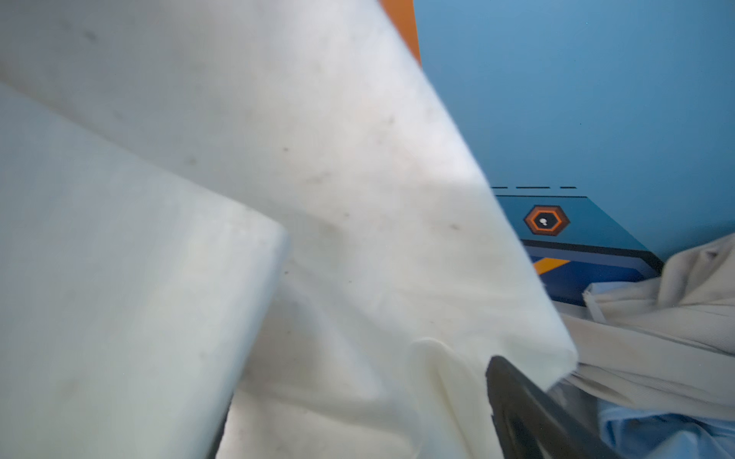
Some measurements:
To get the grey garment at pixel [657, 348] more centred, should the arm rotate the camera a bit left?
=> no
If the camera pans left, does the cloth at pixel [649, 434] leave the frame earlier or later than whatever is at the centre right now?
=> earlier
